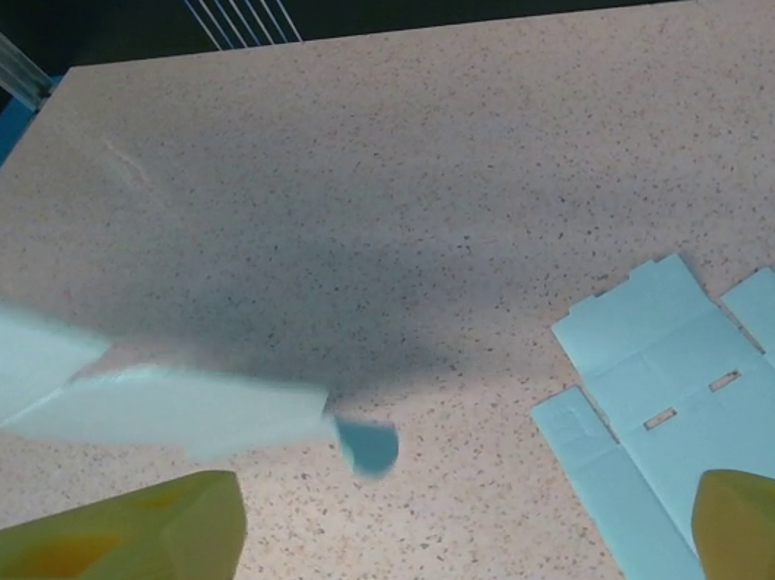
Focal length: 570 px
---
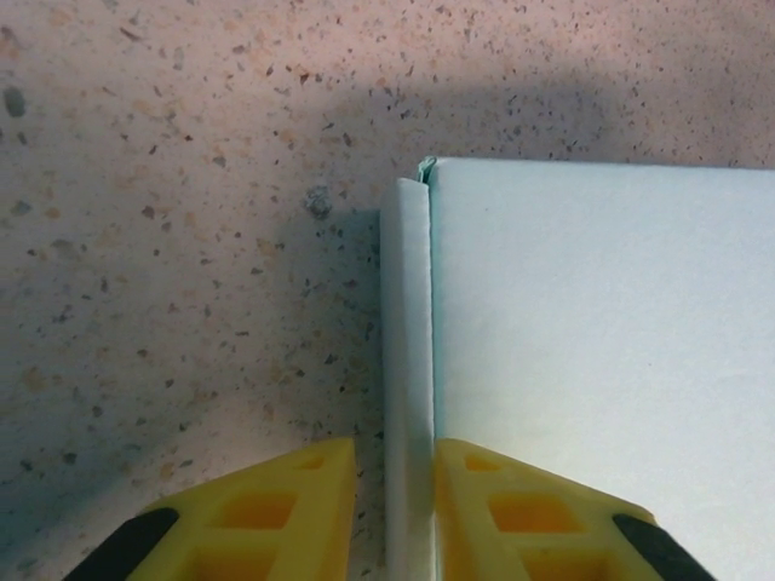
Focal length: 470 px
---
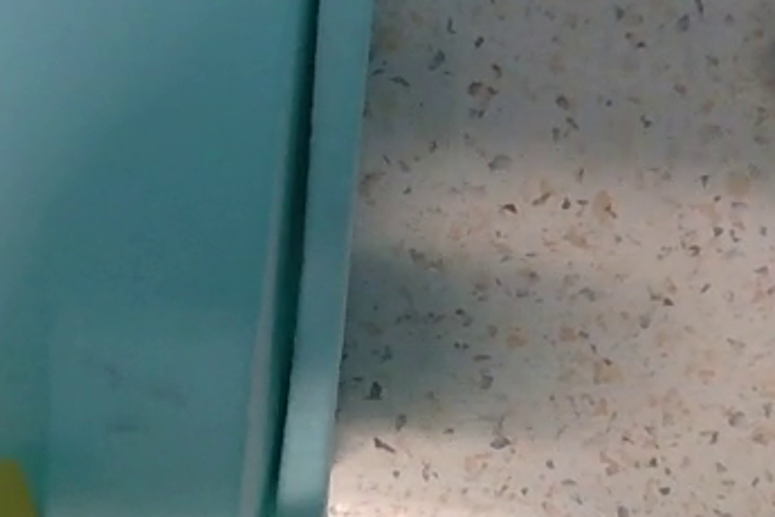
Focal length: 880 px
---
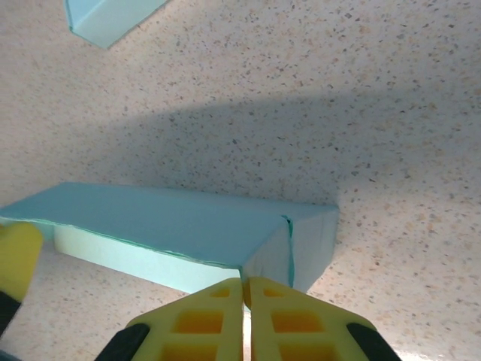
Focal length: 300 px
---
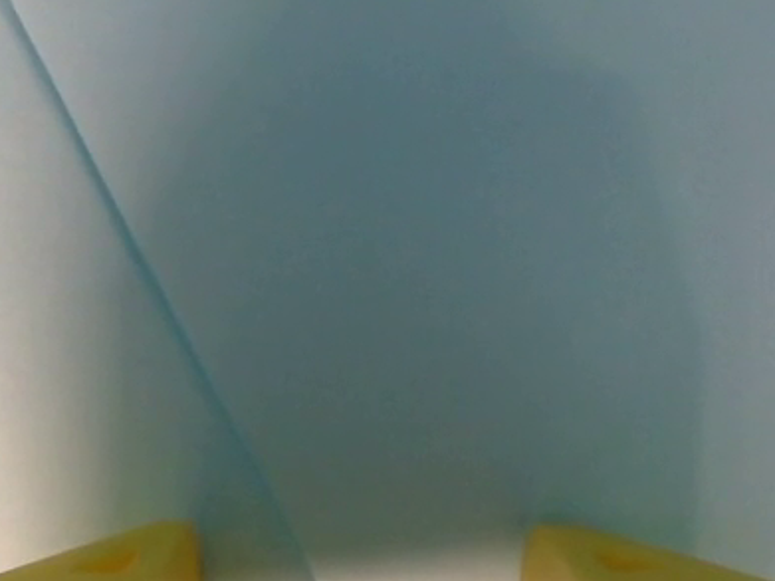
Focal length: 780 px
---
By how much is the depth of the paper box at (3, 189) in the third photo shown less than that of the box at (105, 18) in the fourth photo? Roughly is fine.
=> 186 mm
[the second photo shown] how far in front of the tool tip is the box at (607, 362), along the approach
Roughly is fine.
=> approximately 28 mm
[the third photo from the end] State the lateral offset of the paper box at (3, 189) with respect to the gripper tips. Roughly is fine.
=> left by 52 mm
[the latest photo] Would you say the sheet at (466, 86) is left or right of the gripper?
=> right
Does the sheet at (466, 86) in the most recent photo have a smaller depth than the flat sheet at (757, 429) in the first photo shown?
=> yes
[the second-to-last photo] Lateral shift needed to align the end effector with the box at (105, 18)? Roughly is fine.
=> left by 135 mm
